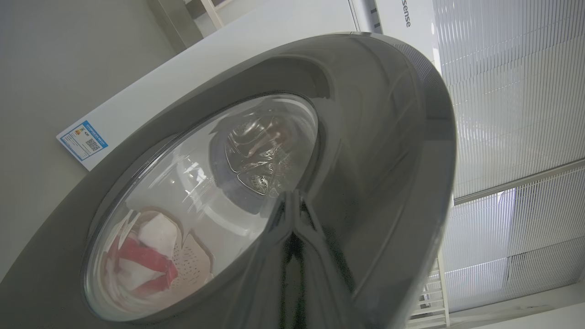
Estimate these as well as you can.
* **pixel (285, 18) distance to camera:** 36.8 centimetres
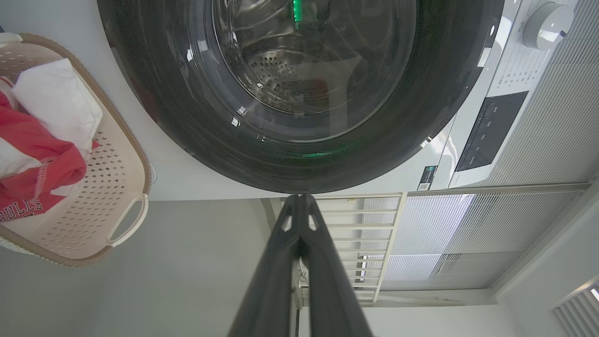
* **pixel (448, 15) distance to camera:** 27.2 centimetres
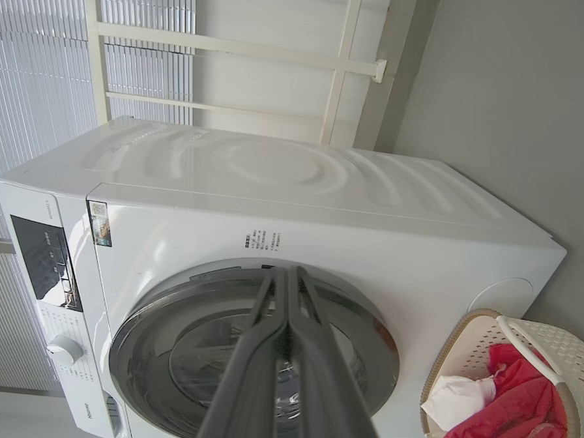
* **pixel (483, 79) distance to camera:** 82.3 centimetres
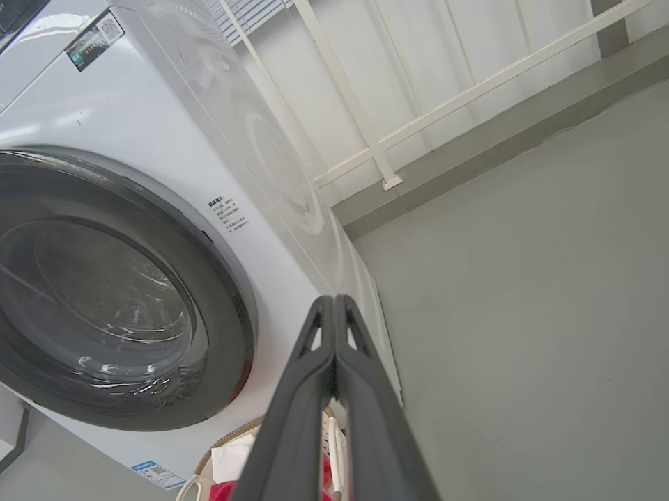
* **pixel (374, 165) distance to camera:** 151.2 centimetres
